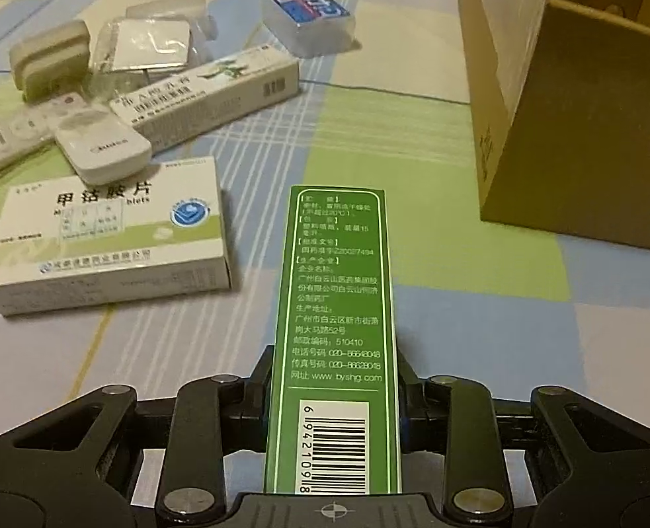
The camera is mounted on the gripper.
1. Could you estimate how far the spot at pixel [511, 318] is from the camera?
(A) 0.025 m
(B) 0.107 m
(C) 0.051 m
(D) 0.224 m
D
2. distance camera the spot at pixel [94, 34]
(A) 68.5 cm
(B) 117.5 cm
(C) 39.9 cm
C
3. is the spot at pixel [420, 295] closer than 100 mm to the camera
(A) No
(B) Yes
A
